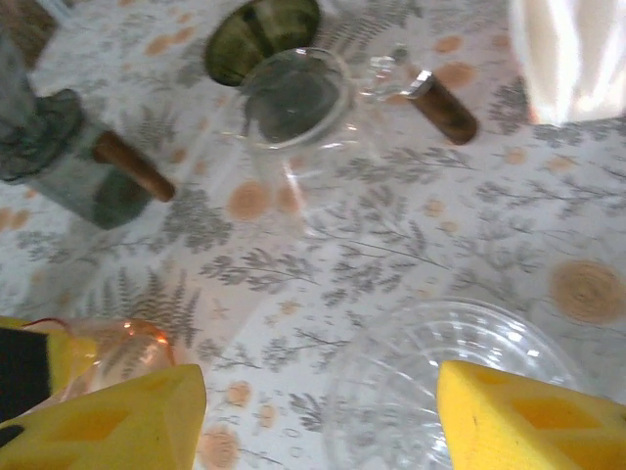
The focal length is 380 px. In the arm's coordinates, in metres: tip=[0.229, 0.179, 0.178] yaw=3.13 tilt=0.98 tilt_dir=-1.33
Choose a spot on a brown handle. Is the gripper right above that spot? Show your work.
Brown handle: at (135, 166)
Where the gripper would land: (416, 415)
Gap right in the image ~ -0.196 m
Gap up in the image ~ 0.194 m
Image right, in the arm's axes = (cos(yaw), sin(yaw)) = (cos(3.13), sin(3.13)) = (-1.000, 0.012)
Image up, in the arm's axes = (-sin(yaw), cos(yaw)) = (-0.012, -1.000)
Move = gap right * image right + gap up * image up = -0.196 * (-1.000, 0.012) + 0.194 * (-0.012, -1.000) = (0.194, -0.196) m
Target = tip + move = (0.229, 0.179) + (0.194, -0.196) = (0.423, -0.017) m
Length of the move = sqrt(0.194**2 + (-0.196)**2) = 0.276 m
Lined up (within 0.02 m)? 0.276 >= 0.02, so no
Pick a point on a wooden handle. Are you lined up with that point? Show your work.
Wooden handle: at (445, 108)
Where the gripper would land: (416, 415)
Gap right in the image ~ 0.051 m
Gap up in the image ~ 0.168 m
Image right, in the arm's axes = (cos(yaw), sin(yaw)) = (cos(3.13), sin(3.13)) = (-1.000, 0.012)
Image up, in the arm's axes = (-sin(yaw), cos(yaw)) = (-0.012, -1.000)
Move = gap right * image right + gap up * image up = 0.051 * (-1.000, 0.012) + 0.168 * (-0.012, -1.000) = (-0.053, -0.167) m
Target = tip + move = (0.229, 0.179) + (-0.053, -0.167) = (0.176, 0.012) m
Length of the move = sqrt((-0.053)**2 + (-0.167)**2) = 0.175 m
Lined up (within 0.02 m)? 0.175 >= 0.02, so no
